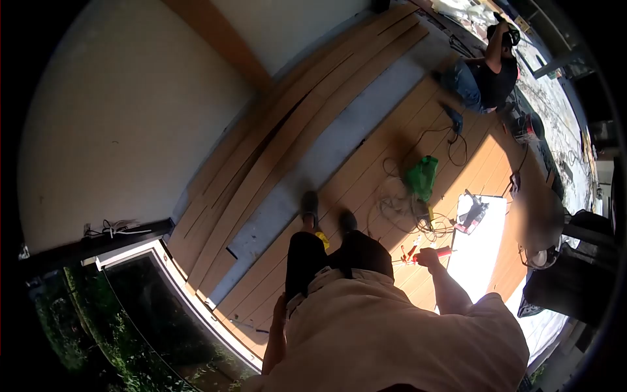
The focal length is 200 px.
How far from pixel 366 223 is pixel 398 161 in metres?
0.512

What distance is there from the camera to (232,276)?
1.642 m

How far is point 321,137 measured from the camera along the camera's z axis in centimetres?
142.9

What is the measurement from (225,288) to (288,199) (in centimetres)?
110.7

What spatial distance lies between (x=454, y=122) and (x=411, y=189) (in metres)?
0.704

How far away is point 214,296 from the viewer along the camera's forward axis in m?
1.671

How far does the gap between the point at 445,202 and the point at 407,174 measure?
39.8cm

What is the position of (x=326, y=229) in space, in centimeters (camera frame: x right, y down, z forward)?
(4.2, 20.6, 148.6)

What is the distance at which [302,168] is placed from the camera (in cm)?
147.5

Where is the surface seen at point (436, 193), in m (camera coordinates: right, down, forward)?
(0.879, -0.062, 1.352)

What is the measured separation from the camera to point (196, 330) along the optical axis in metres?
1.970

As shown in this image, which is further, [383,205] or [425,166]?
[383,205]

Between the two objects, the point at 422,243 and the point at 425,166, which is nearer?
the point at 425,166

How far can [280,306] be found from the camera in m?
0.604

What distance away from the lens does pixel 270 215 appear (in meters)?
1.555

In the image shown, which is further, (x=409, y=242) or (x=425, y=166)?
(x=409, y=242)

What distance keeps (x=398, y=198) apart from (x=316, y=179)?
2.072ft

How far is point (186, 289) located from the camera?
63.30 inches

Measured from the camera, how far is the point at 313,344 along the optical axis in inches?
9.31

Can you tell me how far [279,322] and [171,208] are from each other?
5.669 feet

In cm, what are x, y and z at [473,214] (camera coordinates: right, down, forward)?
(121.4, 10.3, 125.7)

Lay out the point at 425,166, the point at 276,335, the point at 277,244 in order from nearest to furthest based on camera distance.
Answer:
the point at 276,335 < the point at 425,166 < the point at 277,244

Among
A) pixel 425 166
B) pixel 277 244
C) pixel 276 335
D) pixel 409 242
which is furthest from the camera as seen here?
pixel 277 244
